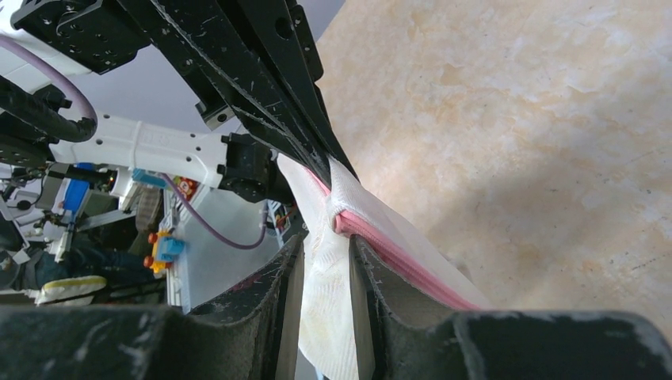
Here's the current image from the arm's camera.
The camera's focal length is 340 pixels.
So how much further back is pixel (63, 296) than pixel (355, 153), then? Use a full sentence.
The depth offset of pixel (63, 296) relative to pixel (355, 153) is 1765 mm.
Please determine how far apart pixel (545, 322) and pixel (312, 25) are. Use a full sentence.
Pixel (312, 25) lies at a distance from pixel (545, 322) of about 740 mm.
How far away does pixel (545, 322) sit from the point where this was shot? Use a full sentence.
The distance between the lens and pixel (545, 322) is 32 mm.
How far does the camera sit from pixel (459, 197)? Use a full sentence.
The range from the camera to pixel (459, 197) is 376 mm.
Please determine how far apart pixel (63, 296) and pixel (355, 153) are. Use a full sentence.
Pixel (355, 153) lies at a distance from pixel (63, 296) of about 2683 mm.
